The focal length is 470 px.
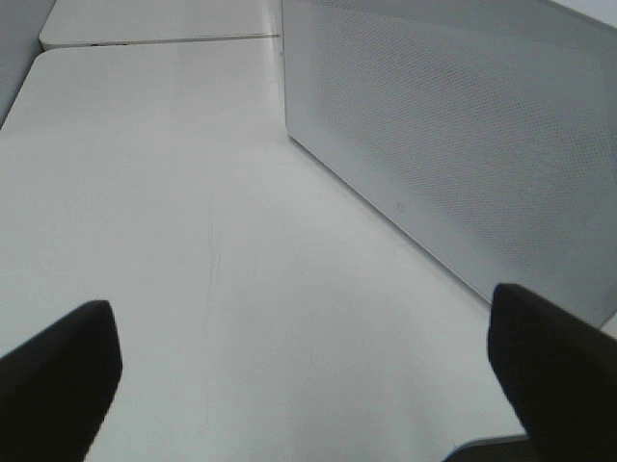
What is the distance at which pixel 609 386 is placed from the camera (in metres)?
0.079

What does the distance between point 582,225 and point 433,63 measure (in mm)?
145

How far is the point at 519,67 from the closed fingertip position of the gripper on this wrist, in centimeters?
23.6

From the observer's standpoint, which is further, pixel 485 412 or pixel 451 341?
pixel 451 341

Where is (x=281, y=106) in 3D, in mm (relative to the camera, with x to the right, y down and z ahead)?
(-33, -133, 610)

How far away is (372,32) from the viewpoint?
1.210ft

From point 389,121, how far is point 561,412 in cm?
33.0

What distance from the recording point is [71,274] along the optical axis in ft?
1.461

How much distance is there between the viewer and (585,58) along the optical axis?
0.249 meters

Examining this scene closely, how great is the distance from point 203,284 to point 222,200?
104mm

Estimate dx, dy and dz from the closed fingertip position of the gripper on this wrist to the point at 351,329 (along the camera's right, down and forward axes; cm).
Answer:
(3.8, 6.9, 28.1)

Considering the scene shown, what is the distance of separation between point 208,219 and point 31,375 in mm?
404

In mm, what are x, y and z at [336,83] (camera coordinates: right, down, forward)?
(28, -116, 437)

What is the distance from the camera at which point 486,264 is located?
1.278 feet

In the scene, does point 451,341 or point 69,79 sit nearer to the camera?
point 451,341

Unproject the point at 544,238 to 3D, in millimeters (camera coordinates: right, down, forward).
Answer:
(162, 19, 327)

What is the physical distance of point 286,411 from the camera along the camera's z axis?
35.9 centimetres

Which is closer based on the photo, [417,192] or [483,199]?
[483,199]

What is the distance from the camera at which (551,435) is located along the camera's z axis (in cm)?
9.7

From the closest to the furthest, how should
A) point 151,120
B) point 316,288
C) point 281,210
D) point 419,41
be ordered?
1. point 419,41
2. point 316,288
3. point 281,210
4. point 151,120

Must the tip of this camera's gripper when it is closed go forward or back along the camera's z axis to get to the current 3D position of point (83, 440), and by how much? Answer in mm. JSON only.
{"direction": "back", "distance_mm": 18}

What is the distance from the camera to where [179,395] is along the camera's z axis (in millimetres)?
369

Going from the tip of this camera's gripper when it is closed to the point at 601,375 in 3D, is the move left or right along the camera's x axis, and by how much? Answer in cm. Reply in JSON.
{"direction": "right", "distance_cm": 5.0}

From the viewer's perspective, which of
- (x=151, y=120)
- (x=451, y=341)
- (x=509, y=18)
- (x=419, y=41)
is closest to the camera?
(x=509, y=18)

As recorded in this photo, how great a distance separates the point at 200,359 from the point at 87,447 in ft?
0.962

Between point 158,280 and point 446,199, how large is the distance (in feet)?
0.872

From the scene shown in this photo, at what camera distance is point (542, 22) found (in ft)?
0.853
